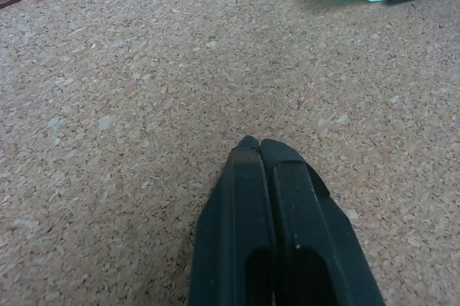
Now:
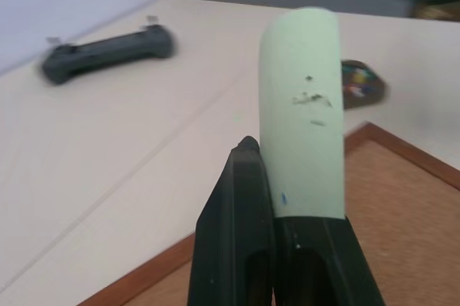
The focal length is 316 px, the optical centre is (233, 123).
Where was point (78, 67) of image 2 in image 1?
out of view
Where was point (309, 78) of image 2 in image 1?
moved
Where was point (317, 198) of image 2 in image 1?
moved
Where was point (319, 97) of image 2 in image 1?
moved
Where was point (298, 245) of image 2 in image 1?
on the gripper
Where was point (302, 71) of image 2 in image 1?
moved
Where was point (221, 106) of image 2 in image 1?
out of view
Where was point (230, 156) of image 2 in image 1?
on the gripper
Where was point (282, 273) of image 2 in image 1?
on the gripper
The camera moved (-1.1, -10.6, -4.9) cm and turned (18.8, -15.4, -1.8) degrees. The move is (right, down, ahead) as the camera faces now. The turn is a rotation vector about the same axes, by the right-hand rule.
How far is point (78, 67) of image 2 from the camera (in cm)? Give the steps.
Same point in image 1: out of view, so can't triangulate
Depth by eye ≈ 48.3 cm
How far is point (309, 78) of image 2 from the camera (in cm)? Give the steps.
Same point in image 1: it moved, so can't triangulate
Depth by eye ≈ 7.0 cm
